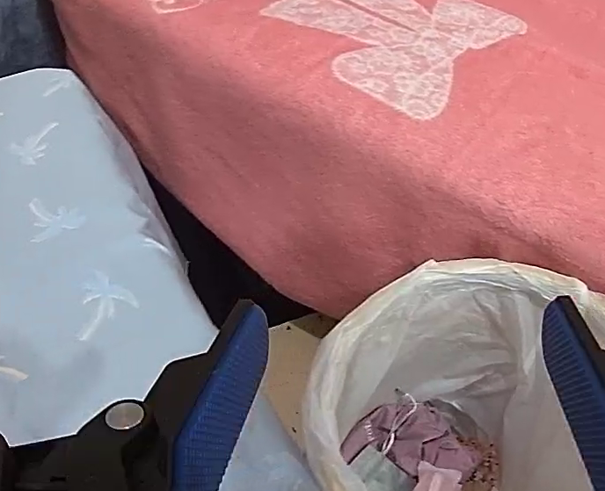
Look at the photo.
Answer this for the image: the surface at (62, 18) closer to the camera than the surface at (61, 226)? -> Nope.
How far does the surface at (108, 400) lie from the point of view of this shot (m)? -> 0.293m.
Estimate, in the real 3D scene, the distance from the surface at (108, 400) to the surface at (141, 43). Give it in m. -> 0.378m.
